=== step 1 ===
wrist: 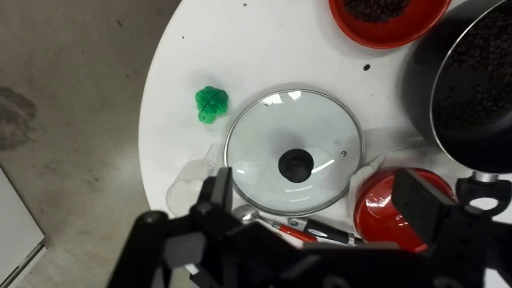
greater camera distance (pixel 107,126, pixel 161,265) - pixel 107,126
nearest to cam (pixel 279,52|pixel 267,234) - pixel 267,234
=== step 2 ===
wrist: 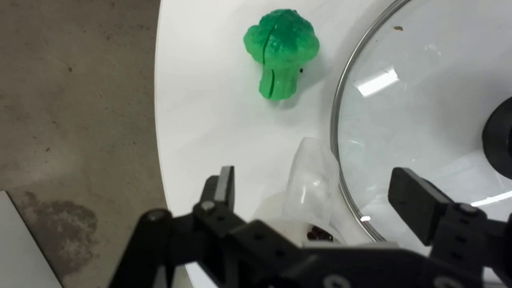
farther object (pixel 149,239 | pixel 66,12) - pixel 66,12
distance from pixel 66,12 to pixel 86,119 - 0.378 m
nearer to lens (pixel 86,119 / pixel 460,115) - pixel 460,115
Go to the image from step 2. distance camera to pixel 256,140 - 0.252 m
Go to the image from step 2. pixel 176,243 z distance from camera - 0.108 m
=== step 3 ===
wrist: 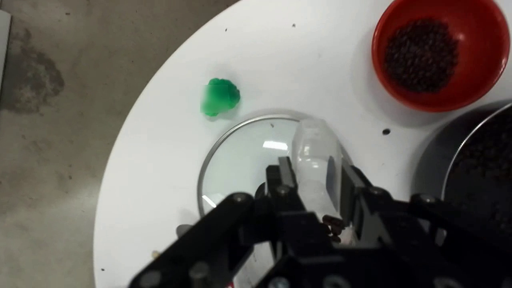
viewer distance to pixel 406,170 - 0.439 m
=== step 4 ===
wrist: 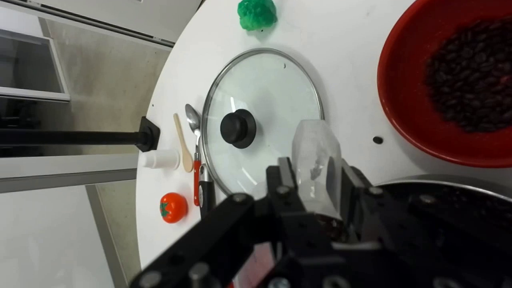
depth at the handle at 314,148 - 0.167 m
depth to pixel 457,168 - 0.294 m
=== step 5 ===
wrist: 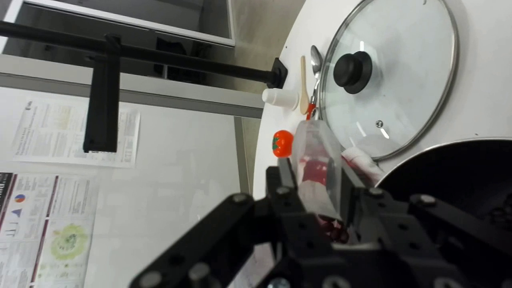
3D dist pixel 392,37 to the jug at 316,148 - 0.305 m
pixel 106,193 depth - 1.920 m
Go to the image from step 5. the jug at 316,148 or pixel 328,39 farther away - pixel 328,39
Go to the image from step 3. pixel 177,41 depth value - 1.213 m
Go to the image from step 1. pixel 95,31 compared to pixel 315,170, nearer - pixel 315,170
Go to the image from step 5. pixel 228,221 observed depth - 0.105 m
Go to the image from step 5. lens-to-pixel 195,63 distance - 0.645 m
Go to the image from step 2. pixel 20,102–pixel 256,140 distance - 1.245 m
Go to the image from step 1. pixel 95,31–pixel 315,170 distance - 1.036 m
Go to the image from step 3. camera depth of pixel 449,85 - 0.416 m
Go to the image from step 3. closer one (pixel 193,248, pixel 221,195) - pixel 193,248
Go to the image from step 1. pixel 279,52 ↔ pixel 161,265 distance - 0.414 m
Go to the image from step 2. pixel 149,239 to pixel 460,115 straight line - 0.233 m
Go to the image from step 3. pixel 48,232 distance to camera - 1.341 m
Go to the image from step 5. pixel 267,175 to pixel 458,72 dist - 0.279 m
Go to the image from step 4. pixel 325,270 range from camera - 0.076 m
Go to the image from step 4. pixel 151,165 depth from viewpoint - 0.610 m
